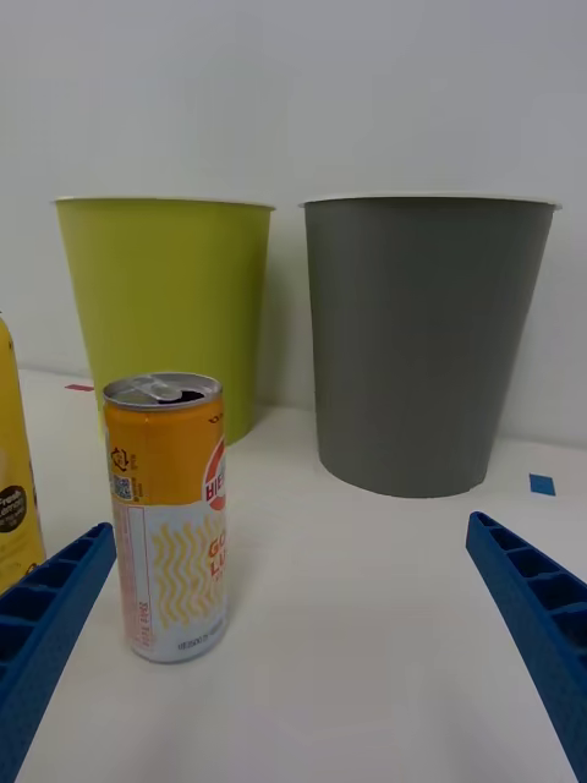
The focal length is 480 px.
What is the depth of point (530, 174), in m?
0.450
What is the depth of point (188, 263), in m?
0.395
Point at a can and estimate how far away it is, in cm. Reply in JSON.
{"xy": [165, 514], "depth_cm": 20.4}
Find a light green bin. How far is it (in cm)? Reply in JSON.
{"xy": [165, 307], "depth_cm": 40.5}
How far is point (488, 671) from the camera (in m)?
0.234
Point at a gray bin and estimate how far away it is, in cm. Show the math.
Location: (422, 344)
Opposite edges: (430, 196), (430, 497)
Apparent span = 497 - 196 = 301 px
Physical span ≈ 23.0 cm
Depth = focal length × physical span / apparent span = 480 × 23.0 / 301 = 36.7 cm
